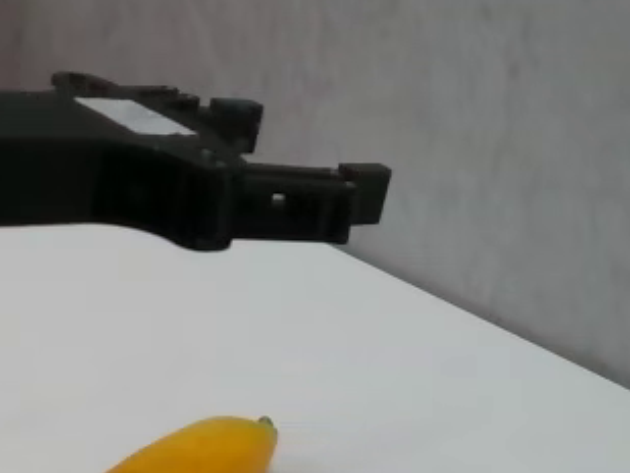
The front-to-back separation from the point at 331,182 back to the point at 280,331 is 15.5 in.
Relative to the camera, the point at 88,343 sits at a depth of 26.9 in.
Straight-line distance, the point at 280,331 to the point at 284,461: 5.8 in.
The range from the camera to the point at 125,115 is 13.5 in.
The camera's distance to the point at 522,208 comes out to 29.4 in.
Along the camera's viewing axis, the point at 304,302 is 30.4 in out.
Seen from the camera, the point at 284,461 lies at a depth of 23.2 in.
